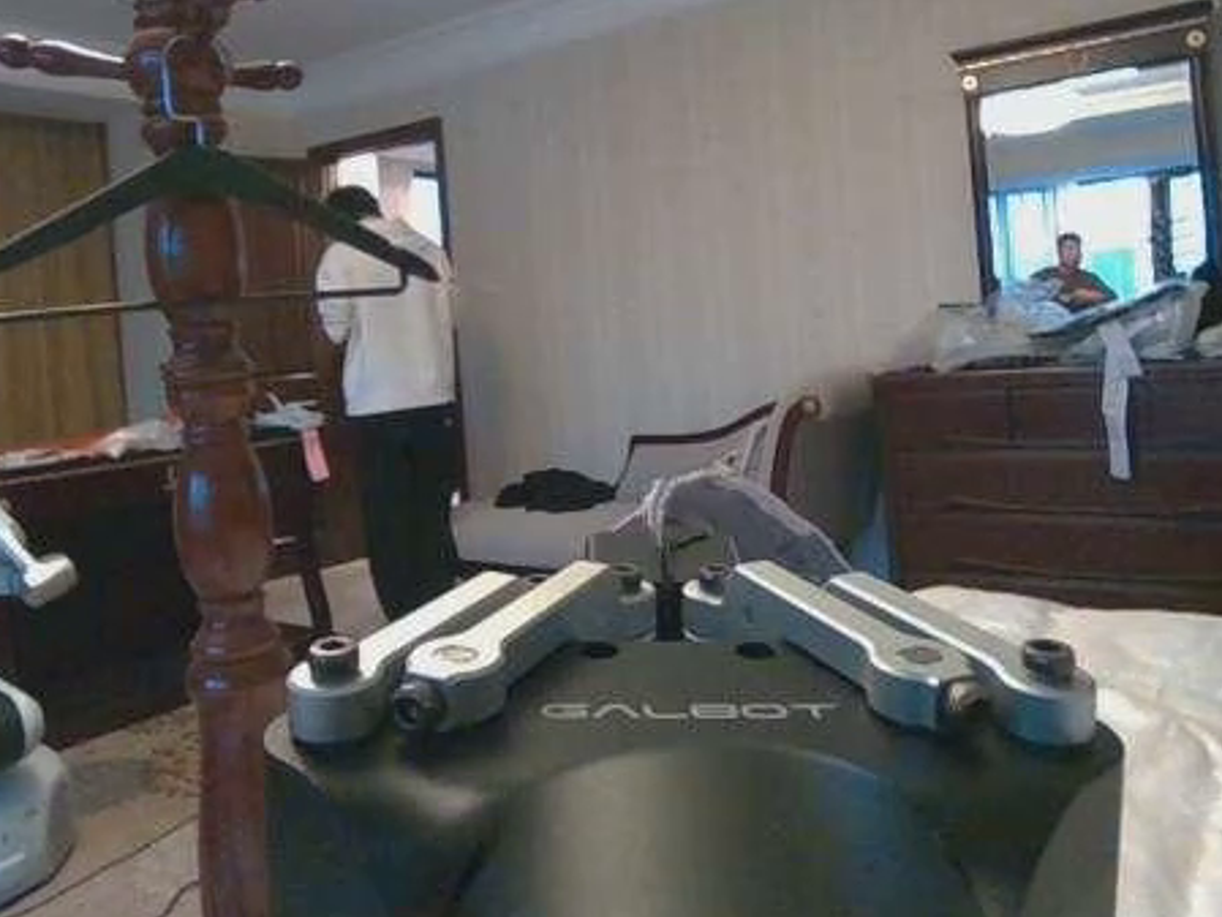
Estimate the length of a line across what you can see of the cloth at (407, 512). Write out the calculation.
Real span: about 29.6 cm
Edge pixels: (363, 514), (447, 511)
Span in the image = sqrt((447 - 363)^2 + (514 - 511)^2) = 84 px
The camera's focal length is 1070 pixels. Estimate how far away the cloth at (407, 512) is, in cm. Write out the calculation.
Distance from the camera = focal length * real span / span in the image = 1070 * 29.6 / 84 = 377.0 cm
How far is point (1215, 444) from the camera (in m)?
2.705
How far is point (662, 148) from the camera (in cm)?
422.3
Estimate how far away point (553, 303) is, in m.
4.557
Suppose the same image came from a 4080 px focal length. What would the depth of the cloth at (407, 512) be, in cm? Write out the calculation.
Distance from the camera = focal length * real span / span in the image = 4080 * 29.6 / 84 = 1437.7 cm
